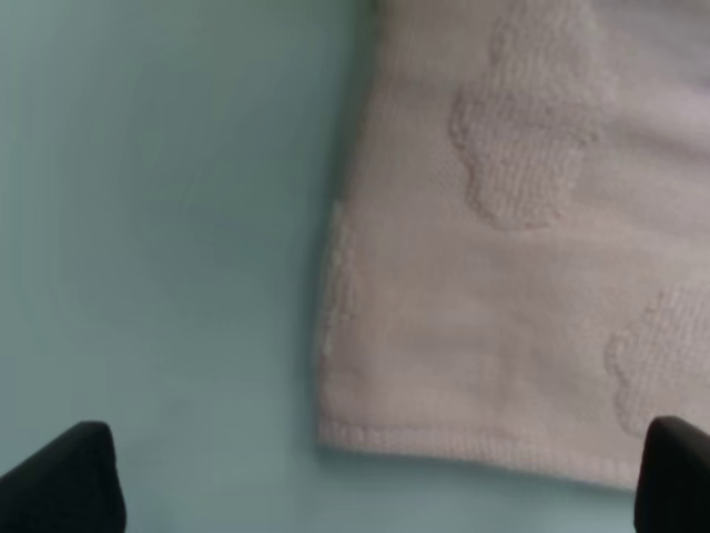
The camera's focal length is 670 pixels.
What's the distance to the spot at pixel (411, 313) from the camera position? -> 161 mm.
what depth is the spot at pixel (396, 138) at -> 154 mm.
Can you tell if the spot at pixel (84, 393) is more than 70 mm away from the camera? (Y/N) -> Y.
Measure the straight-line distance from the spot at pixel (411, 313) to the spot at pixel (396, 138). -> 41 mm.
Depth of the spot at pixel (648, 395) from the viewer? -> 166 mm.
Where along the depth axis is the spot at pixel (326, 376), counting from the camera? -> 164 mm.
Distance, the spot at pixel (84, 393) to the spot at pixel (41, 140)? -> 62 mm.
